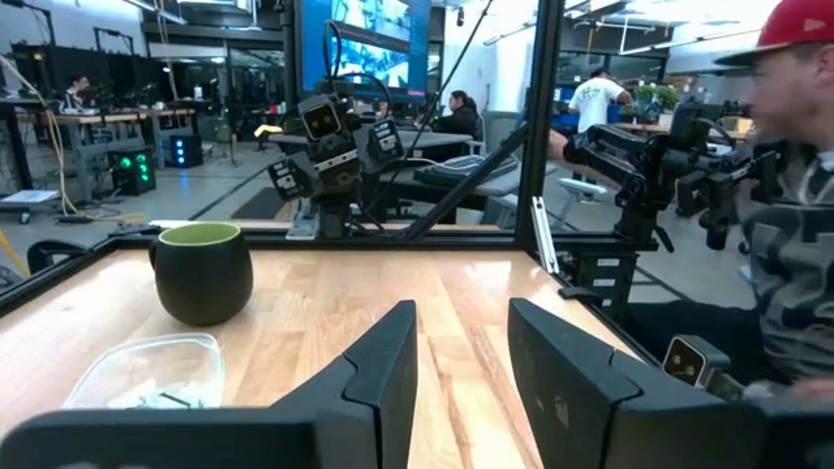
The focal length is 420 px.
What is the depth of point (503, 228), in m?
0.878
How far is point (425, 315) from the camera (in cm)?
54.2
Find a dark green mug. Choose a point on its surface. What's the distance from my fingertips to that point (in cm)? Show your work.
Where the fingertips would meet: at (459, 312), depth ~ 11.0 cm
Dark green mug: at (201, 261), depth ~ 45.0 cm
Forward = object depth - fingertip depth = 45.0 - 11.0 = 34.0 cm
Right of the fingertips ~ -24.5 cm
Down from the fingertips ~ 0.5 cm
Straight-line distance = sqrt(forward**2 + right**2 + down**2) = sqrt(34.0**2 + (-24.5)**2 + 0.5**2) = 41.9 cm
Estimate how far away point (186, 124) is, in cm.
494.9
